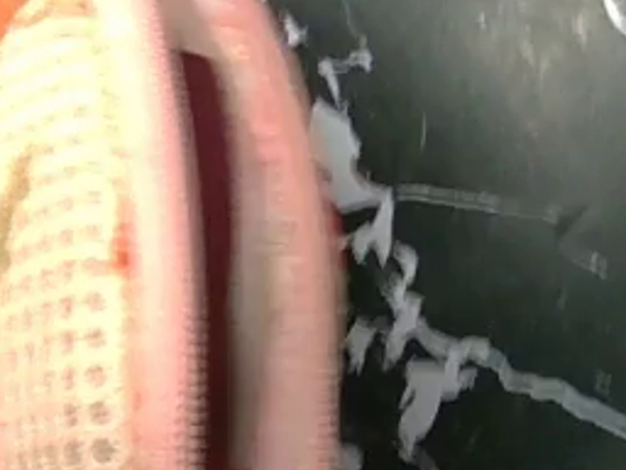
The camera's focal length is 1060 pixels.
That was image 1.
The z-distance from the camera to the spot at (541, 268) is twenty-one centimetres.
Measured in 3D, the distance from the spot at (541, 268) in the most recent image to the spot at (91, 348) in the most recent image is twelve centimetres.
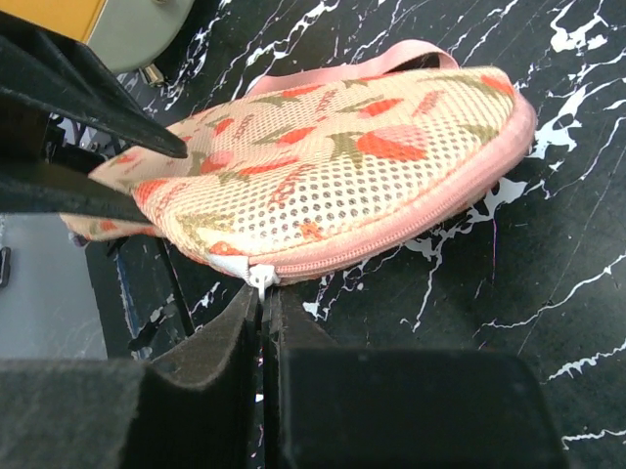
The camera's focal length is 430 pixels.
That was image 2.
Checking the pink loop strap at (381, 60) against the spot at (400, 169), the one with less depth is the spot at (400, 169).
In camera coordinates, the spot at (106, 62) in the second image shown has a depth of forty-two centimetres.
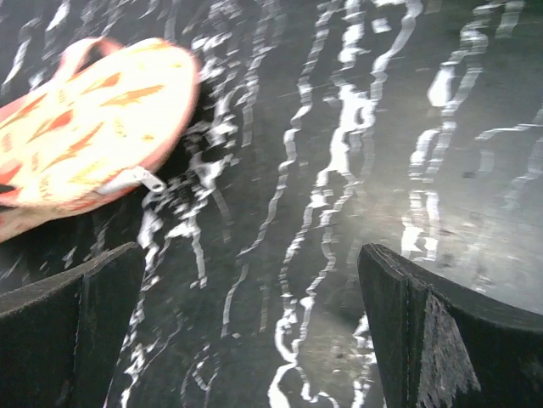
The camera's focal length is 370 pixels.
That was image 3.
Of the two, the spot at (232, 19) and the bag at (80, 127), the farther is the spot at (232, 19).
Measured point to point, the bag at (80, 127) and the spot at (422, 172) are twenty-two centimetres apart.
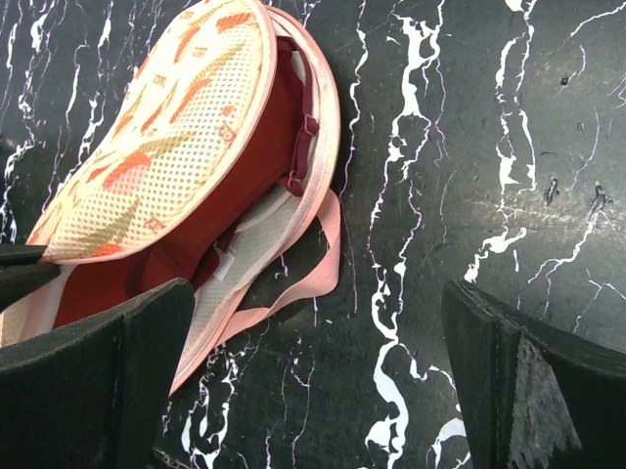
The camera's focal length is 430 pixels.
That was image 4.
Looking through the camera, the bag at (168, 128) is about twenty-two centimetres away.
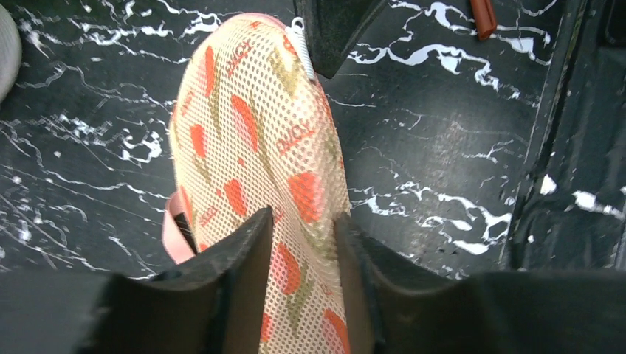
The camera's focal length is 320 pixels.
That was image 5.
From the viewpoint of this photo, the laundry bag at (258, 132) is fifteen centimetres away.
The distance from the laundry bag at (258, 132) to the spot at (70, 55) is thirty centimetres.
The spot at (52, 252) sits thirty centimetres from the camera.
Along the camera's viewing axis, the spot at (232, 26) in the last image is sixteen centimetres out.
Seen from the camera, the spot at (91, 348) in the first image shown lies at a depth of eleven centimetres.
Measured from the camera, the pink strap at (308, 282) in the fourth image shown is twenty-seven centimetres away.
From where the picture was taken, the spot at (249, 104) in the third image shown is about twenty-eight centimetres away.
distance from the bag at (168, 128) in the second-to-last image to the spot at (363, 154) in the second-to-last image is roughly eleven centimetres
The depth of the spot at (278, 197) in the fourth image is twenty-seven centimetres.
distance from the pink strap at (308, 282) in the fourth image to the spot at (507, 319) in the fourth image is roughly eighteen centimetres
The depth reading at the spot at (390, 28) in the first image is twenty-one centimetres.
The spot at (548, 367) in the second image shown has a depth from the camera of nineteen centimetres.
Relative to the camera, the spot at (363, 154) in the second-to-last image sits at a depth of twenty-six centimetres.
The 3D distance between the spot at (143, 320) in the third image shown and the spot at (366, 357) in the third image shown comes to seventeen centimetres.
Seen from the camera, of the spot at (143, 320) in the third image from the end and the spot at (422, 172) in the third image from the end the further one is the spot at (143, 320) in the third image from the end.
